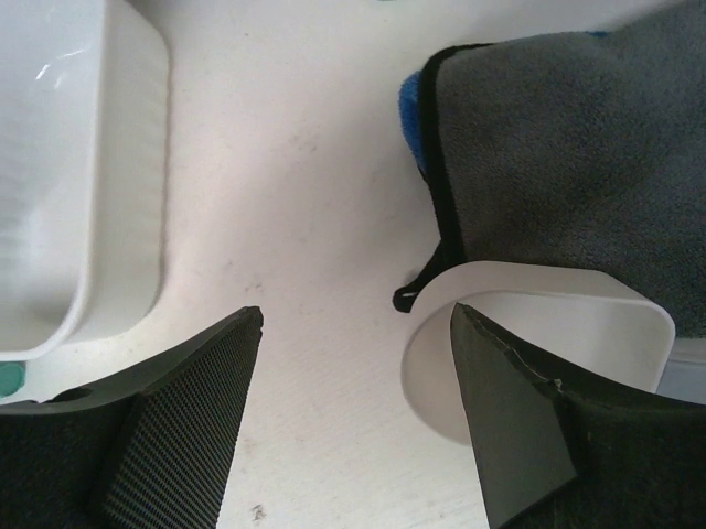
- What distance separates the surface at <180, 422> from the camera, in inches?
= 3.4
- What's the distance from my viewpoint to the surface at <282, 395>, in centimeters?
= 23.6
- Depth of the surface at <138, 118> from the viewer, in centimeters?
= 26.4
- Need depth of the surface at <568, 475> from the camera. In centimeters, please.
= 6.8
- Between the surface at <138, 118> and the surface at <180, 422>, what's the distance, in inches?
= 9.4
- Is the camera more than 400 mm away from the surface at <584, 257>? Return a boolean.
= false
